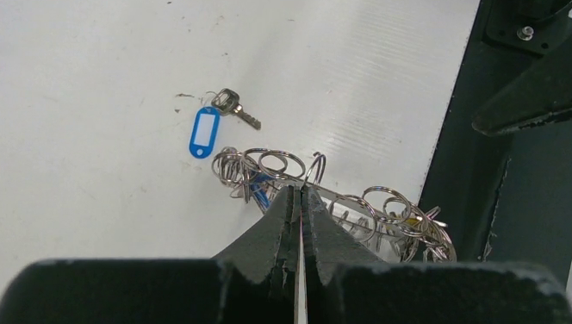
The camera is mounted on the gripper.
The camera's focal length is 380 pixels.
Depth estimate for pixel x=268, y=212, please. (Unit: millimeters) 112
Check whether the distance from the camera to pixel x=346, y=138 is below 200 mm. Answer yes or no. No.
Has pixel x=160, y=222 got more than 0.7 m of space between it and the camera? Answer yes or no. No.
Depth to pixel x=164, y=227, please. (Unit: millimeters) 331
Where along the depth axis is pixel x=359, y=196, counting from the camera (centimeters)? 31.9
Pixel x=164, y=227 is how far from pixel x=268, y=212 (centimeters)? 24.4
